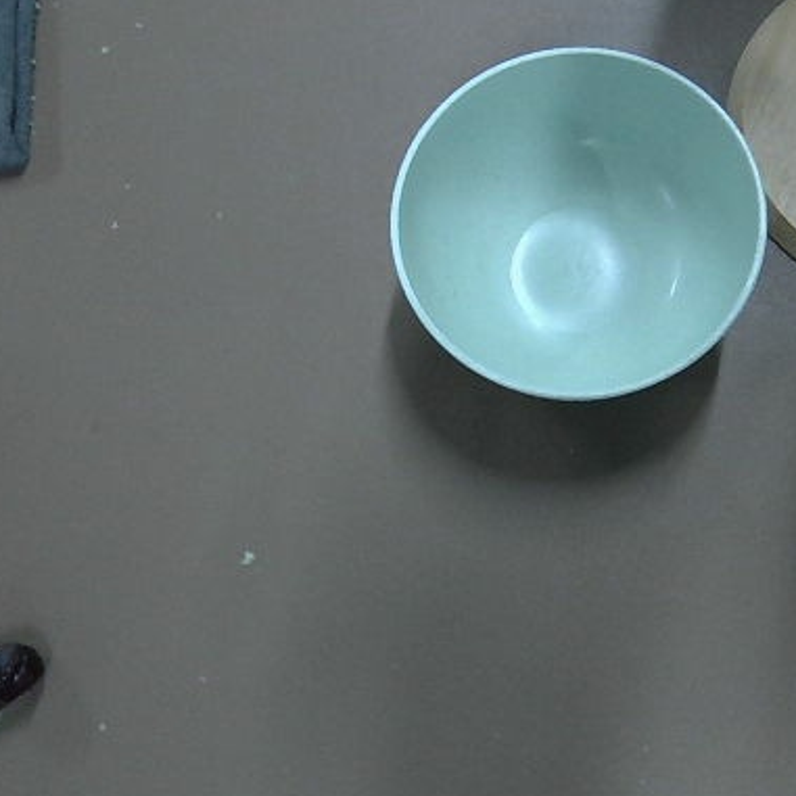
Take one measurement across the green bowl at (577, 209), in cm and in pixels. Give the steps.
Actual span ~ 13.2 cm
Edge pixels: (391, 223), (765, 223)
Span in pixels = 765 - 391 = 374 px
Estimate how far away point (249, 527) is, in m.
0.385
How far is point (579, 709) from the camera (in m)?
0.362
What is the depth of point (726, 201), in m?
0.356
